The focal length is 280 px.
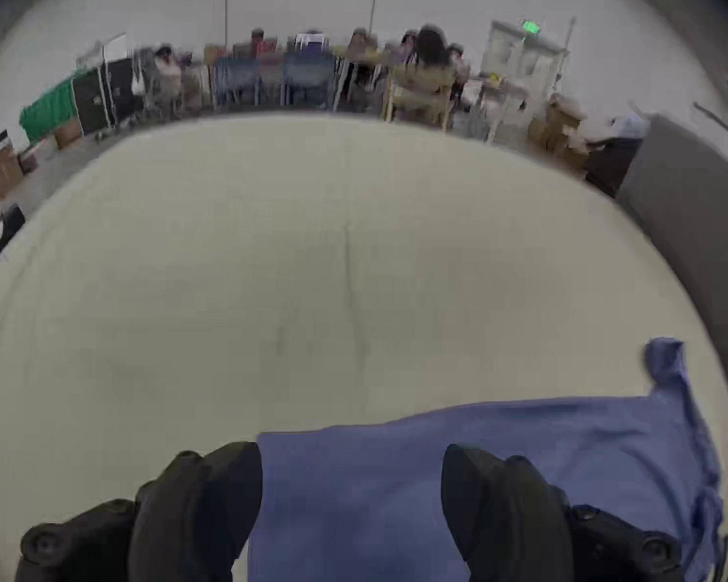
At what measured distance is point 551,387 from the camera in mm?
228

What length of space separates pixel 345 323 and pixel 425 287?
0.100 meters

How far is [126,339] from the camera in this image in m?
0.199

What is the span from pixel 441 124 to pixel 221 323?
2.812m

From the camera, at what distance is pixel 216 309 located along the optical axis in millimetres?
237

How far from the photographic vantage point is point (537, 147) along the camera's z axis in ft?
13.625

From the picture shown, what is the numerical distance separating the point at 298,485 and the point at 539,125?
20.764 feet

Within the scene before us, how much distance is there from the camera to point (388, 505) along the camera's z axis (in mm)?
145

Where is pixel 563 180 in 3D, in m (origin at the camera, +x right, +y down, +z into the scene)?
(0.714, -0.421, 0.798)

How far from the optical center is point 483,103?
2748 mm

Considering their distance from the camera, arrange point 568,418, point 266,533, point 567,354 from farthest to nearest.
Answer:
point 567,354 → point 568,418 → point 266,533

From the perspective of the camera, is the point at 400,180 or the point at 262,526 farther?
the point at 400,180

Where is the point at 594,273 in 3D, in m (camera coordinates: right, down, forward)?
(0.415, -0.045, 0.394)

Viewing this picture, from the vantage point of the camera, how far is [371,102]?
2774mm

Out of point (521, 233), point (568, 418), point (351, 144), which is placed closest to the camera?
point (568, 418)

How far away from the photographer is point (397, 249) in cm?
33.0

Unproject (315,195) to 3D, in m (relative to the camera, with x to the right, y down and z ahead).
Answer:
(-0.071, -0.144, 0.397)

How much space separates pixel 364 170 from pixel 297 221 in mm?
208

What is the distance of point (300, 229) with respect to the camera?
334 millimetres

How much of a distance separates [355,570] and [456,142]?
0.943 metres

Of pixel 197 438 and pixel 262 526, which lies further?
pixel 197 438

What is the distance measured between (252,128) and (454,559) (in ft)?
2.934

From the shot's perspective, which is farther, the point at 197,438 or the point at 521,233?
the point at 521,233
